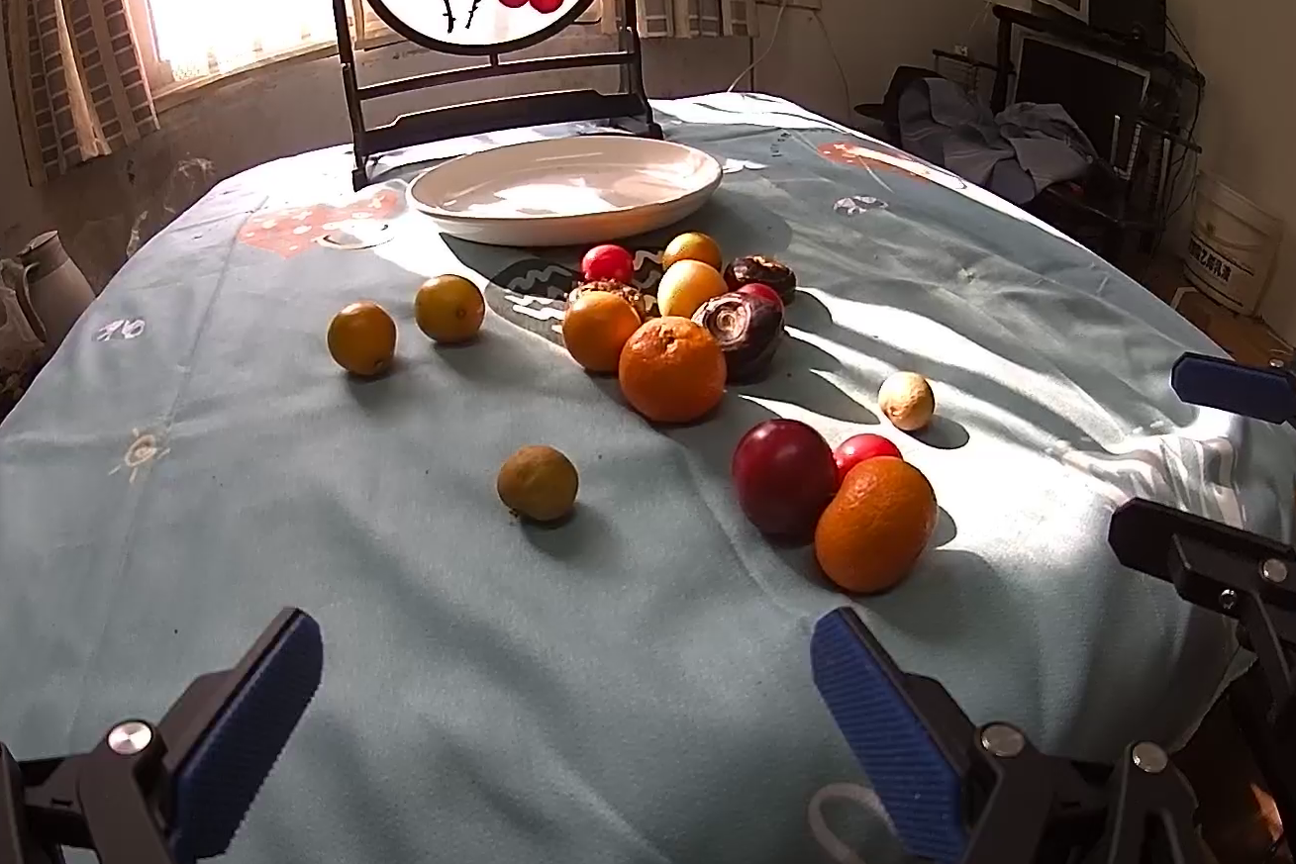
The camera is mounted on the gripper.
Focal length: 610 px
The span of the dull greenish-brown round fruit near x=540, y=482 from edge to edge is 2.9 cm.
Looking at the dark red fruit near x=781, y=468 and the white plate near x=566, y=191, the one further back is the white plate.
